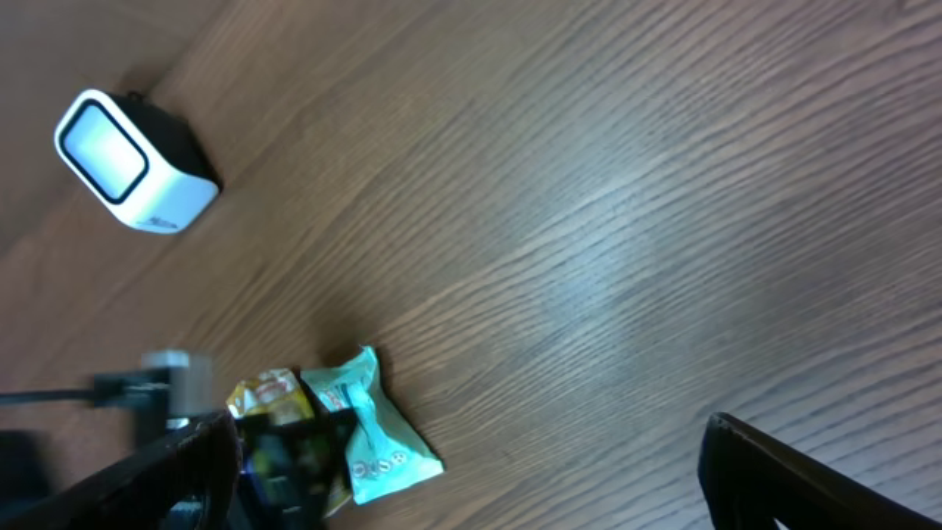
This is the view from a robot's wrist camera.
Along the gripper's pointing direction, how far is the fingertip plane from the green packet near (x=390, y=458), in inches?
Approximately 8.6 inches.
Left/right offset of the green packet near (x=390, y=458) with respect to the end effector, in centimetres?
It comes to 6.4 centimetres to the left.
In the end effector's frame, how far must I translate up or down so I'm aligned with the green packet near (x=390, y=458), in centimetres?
The gripper should go 23.9 centimetres down.
